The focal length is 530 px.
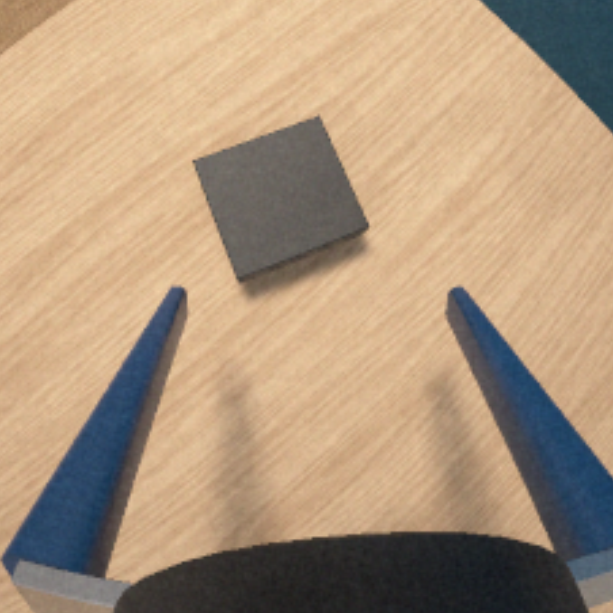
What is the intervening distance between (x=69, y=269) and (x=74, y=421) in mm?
78

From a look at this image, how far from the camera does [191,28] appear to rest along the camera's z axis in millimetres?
264

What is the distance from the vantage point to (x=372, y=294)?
0.266 m

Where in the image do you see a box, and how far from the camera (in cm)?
(280, 199), 24.2 cm

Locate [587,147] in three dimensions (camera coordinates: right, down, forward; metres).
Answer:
(0.173, -0.087, 0.282)

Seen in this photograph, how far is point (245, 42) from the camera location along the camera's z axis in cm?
26.7

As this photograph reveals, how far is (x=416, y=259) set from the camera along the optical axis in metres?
0.269

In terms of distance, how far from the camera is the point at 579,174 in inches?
11.05

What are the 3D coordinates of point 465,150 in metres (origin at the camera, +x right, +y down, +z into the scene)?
(0.089, -0.083, 0.275)

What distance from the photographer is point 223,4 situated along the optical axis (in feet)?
0.875

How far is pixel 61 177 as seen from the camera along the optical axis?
0.835ft

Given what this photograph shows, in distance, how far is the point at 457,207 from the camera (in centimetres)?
27.3
